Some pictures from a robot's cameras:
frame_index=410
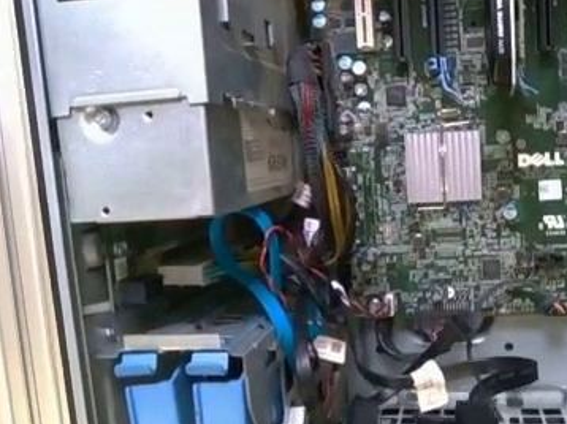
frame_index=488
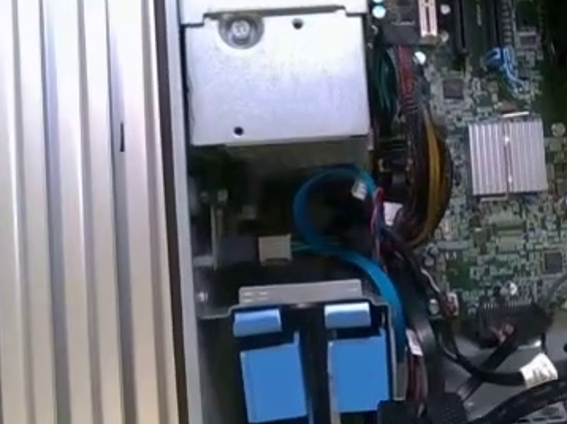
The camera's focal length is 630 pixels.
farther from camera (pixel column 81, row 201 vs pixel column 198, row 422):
Pixel column 81, row 201
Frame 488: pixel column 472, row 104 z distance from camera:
36 centimeters
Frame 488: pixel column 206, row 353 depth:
23 centimeters
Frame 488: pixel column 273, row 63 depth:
22 centimeters
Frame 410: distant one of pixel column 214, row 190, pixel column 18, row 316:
Pixel column 18, row 316
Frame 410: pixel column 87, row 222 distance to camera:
28 centimeters
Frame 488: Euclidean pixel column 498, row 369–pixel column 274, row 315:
20 centimeters
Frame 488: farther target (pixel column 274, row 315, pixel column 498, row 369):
Pixel column 498, row 369
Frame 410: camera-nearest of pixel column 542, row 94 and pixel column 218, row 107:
Pixel column 218, row 107
